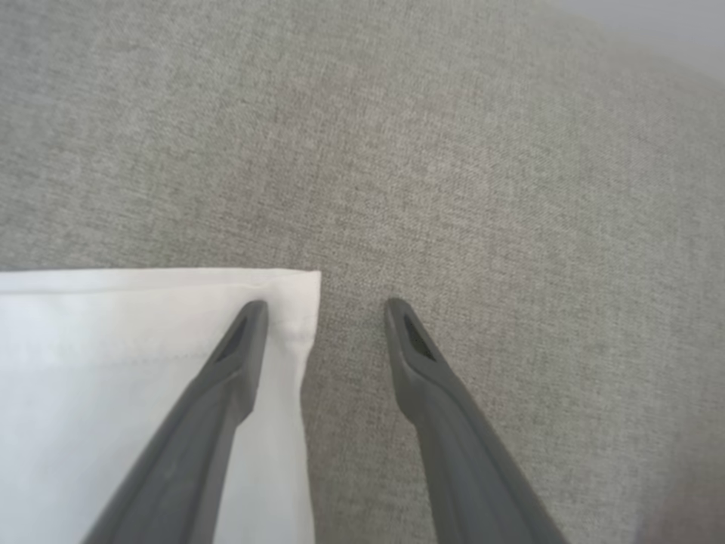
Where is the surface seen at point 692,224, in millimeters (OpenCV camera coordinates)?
(115, -16, 135)

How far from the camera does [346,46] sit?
0.113 meters

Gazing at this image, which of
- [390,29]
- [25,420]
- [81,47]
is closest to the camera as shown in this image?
[25,420]

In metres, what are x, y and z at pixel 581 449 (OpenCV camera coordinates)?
(0.063, 0.051, 0.106)

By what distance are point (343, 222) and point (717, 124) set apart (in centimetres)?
16.0

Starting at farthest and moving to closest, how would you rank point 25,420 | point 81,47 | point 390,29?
point 390,29 → point 81,47 → point 25,420

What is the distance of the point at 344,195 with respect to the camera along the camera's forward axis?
102 mm

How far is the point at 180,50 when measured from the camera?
0.326 ft

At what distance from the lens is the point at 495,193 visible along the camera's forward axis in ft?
0.375

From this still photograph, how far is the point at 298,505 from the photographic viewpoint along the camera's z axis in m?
0.084

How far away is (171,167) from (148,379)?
5.2 cm

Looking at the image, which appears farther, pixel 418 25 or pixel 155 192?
pixel 418 25

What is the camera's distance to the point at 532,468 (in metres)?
0.101

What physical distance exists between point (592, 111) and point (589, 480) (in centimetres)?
11.9

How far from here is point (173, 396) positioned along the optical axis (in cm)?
8.0

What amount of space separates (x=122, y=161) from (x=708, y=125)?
204 millimetres

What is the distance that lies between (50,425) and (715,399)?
0.635 ft

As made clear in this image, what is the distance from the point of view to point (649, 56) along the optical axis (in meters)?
0.150

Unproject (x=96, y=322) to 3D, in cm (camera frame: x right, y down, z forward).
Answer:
(-6.1, 1.1, 7.9)

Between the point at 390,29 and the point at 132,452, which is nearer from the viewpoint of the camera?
the point at 132,452

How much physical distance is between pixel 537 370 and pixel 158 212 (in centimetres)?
11.0

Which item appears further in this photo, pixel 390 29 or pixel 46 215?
pixel 390 29

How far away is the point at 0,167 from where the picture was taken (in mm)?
82
